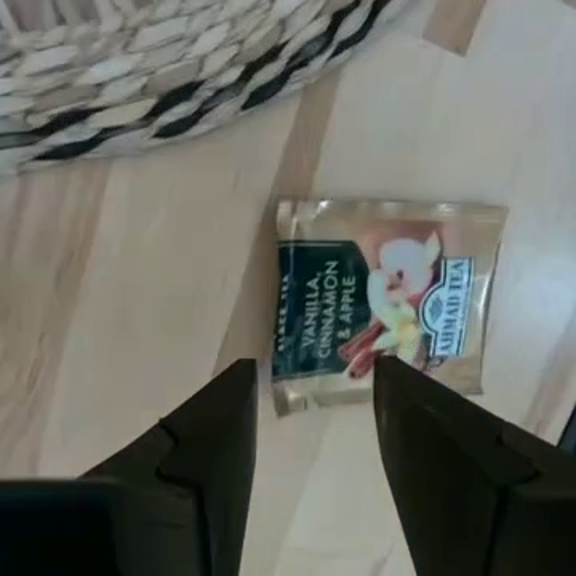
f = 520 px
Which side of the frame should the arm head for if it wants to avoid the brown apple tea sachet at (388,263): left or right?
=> Left
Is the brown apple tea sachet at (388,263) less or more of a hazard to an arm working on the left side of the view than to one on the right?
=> Less
